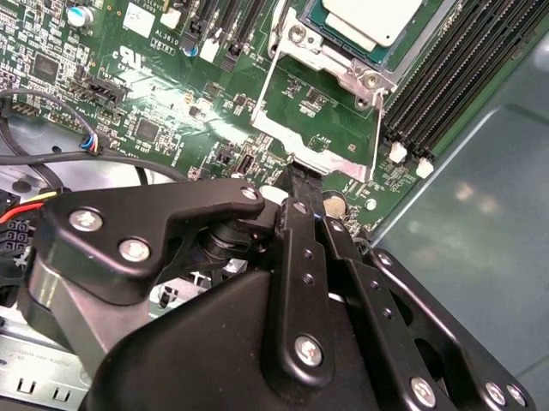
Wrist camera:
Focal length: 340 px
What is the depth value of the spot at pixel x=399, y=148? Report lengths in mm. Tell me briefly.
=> From where the picture was taken, the spot at pixel x=399, y=148 is about 189 millimetres away.
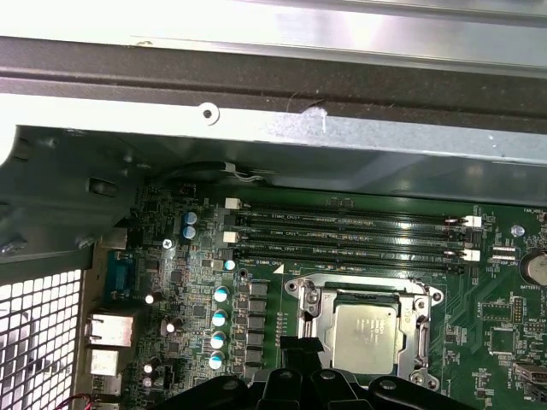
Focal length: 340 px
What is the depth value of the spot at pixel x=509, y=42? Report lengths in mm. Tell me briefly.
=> From where the picture was taken, the spot at pixel x=509, y=42 is about 254 millimetres away.
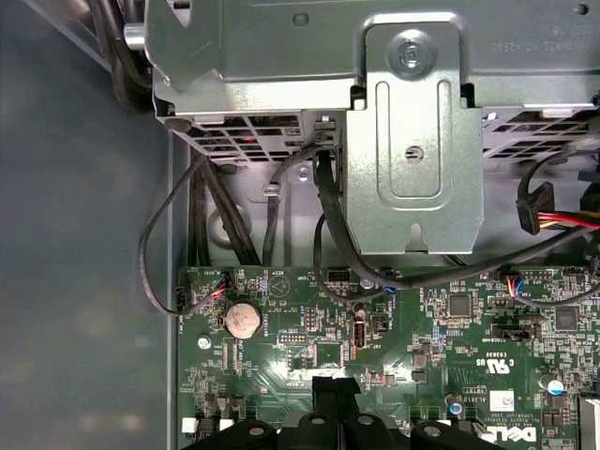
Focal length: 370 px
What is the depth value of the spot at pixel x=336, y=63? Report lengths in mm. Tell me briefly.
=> From where the picture was taken, the spot at pixel x=336, y=63 is about 135 millimetres away.
